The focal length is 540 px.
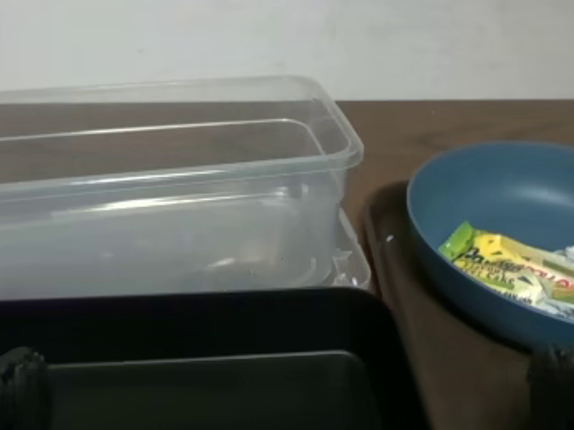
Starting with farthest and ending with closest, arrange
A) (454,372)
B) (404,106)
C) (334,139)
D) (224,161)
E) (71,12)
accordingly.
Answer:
1. (404,106)
2. (71,12)
3. (224,161)
4. (334,139)
5. (454,372)

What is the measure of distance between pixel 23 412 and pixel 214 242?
22.7 centimetres

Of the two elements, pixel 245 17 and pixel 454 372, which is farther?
pixel 245 17

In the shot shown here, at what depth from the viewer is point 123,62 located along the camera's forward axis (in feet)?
1.867

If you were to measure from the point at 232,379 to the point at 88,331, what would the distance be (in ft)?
0.268

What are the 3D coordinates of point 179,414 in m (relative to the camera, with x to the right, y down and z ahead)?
(-0.054, 0.100, 0.276)

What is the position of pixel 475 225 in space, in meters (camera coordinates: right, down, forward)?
(0.139, 0.008, 0.397)

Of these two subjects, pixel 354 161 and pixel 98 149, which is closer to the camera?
pixel 354 161

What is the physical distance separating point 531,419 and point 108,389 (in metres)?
0.219

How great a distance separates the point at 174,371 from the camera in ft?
0.978

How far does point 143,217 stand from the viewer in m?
0.292

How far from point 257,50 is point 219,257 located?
32.0 cm

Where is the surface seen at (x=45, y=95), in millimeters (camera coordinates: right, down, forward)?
(-167, -83, 367)

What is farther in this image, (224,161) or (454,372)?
(224,161)

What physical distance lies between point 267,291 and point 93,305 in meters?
0.092

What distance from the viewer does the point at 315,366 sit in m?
0.303

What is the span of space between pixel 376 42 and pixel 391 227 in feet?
0.835

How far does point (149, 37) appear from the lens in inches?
21.92

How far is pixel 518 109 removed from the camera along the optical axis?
592mm

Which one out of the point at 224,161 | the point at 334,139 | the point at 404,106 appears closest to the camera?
the point at 334,139

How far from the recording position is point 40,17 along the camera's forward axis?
54.0cm

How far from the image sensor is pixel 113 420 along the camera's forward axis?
0.896 feet

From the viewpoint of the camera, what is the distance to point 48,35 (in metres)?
0.550
